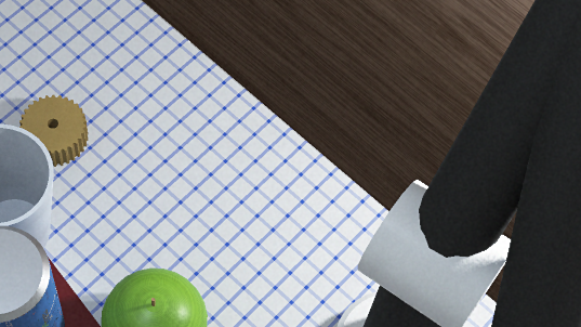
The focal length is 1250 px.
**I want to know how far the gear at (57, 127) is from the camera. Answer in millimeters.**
Around 945 millimeters.

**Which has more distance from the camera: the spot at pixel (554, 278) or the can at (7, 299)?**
The can at (7, 299).

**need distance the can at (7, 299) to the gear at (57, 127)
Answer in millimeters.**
Around 203 millimeters.

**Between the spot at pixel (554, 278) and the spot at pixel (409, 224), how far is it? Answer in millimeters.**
Around 90 millimeters.

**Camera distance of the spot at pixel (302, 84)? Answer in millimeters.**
Around 1213 millimeters.

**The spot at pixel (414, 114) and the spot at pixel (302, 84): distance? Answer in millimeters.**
Around 157 millimeters.

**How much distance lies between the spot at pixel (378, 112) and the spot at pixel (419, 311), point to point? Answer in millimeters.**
Around 432 millimeters.

